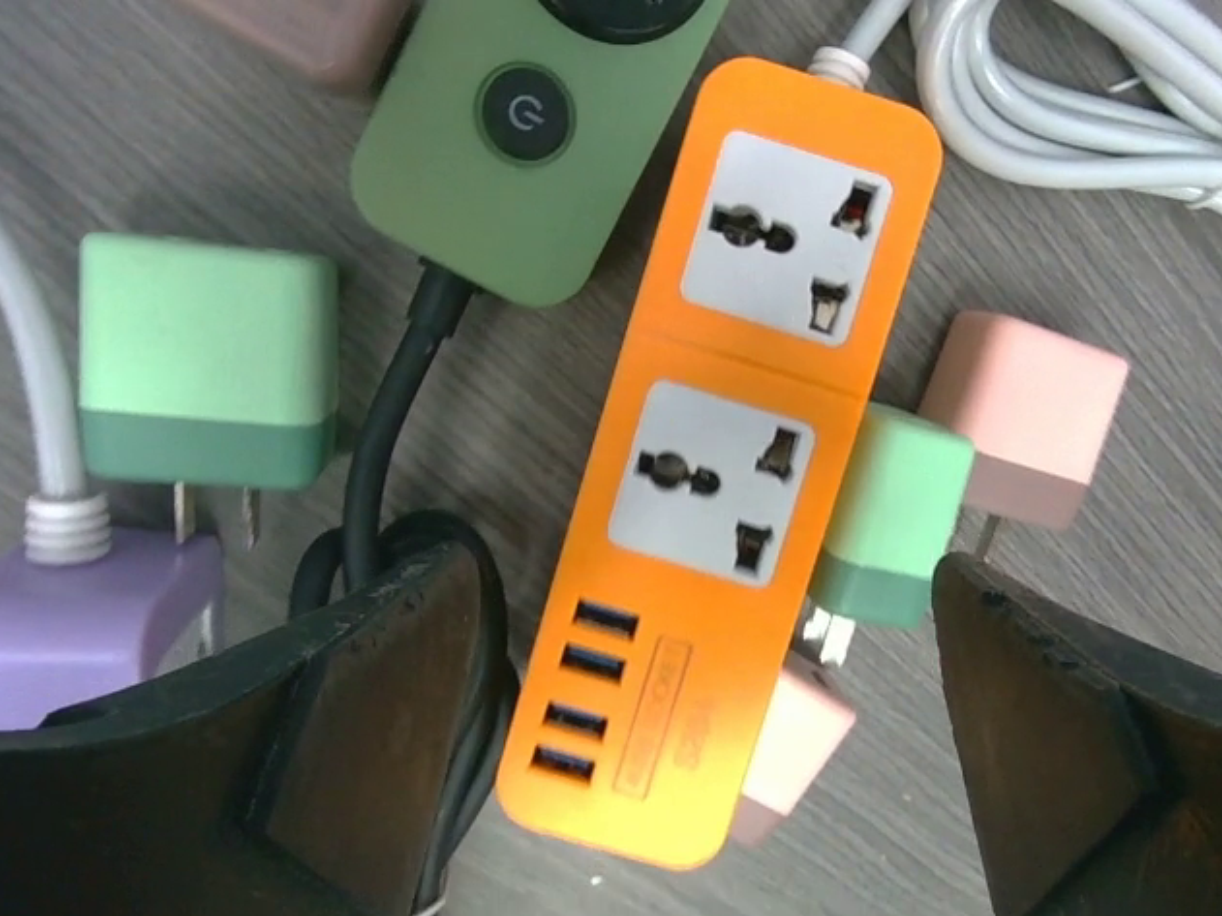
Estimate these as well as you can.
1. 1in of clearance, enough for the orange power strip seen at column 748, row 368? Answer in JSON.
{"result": false}
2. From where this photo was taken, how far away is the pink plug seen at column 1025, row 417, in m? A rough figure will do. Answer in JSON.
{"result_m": 0.19}
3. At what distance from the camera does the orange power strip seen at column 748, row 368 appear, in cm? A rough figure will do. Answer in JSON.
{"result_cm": 16}
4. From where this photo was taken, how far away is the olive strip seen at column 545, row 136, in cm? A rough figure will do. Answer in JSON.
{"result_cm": 14}
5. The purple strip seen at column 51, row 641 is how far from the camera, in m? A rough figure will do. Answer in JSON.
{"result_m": 0.14}
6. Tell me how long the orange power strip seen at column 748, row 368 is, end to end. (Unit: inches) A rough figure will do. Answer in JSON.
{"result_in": 6}
